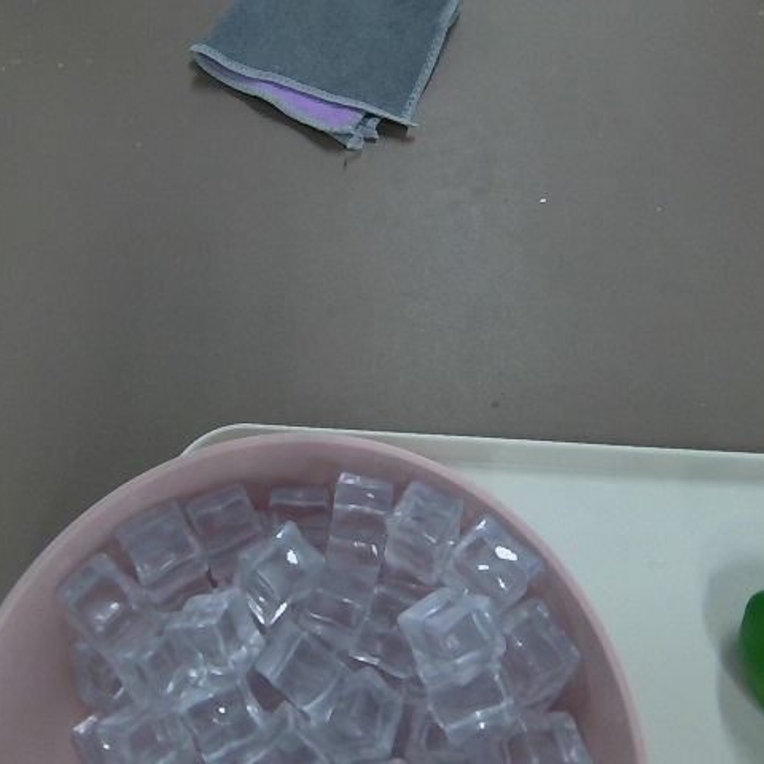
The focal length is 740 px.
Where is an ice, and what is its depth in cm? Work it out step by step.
Location: (492, 564)
Edges: (459, 541), (520, 594)
Size in the image = √((520 − 459)² + (594 − 541)²) = 81 px
Physical size ≈ 2.5 cm
Distance from the camera = focal length × physical size ÷ size in the image = 740 × 2.5 ÷ 81 = 22.8 cm
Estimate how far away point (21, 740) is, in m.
0.235
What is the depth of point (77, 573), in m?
0.240
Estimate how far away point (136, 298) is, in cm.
37.6
